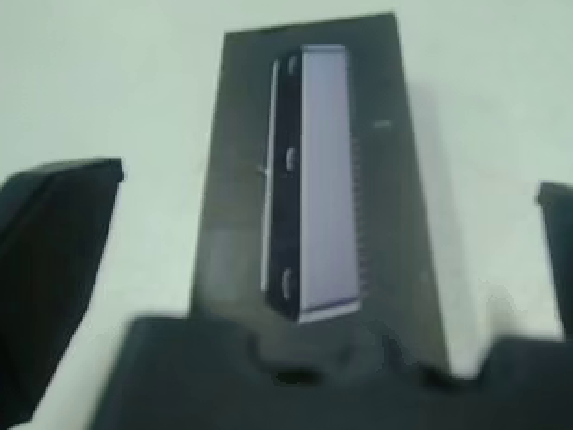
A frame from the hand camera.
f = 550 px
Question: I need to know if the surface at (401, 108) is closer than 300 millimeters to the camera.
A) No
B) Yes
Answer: B) Yes

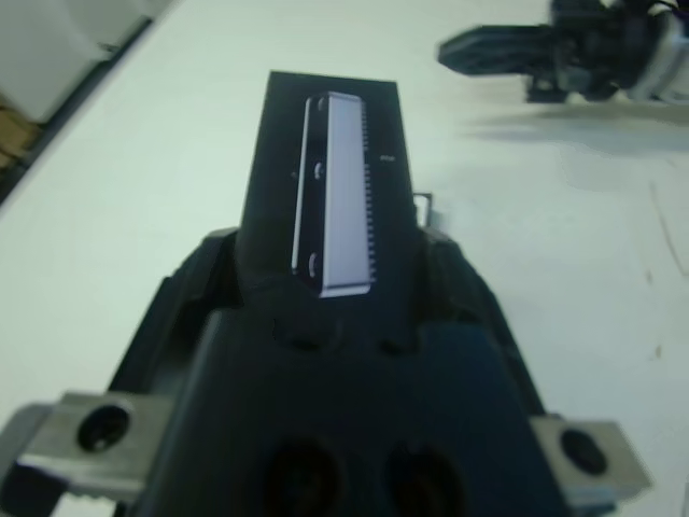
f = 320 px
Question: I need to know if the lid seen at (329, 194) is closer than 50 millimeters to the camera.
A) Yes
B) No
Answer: B) No

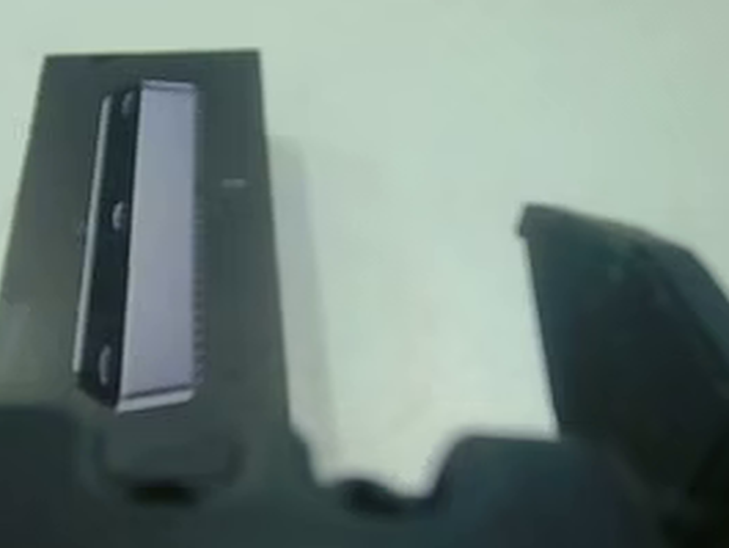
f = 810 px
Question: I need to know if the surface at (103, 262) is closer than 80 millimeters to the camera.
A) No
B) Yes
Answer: A) No

